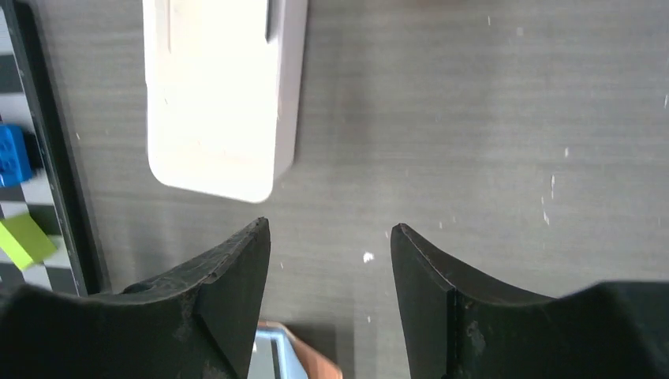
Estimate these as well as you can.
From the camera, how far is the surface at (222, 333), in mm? 87 mm
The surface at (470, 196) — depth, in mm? 268 mm
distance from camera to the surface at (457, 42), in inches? 9.5 in
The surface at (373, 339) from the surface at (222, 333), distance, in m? 0.265 m
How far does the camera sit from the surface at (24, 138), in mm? 325 mm
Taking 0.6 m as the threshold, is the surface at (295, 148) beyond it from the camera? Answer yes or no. no
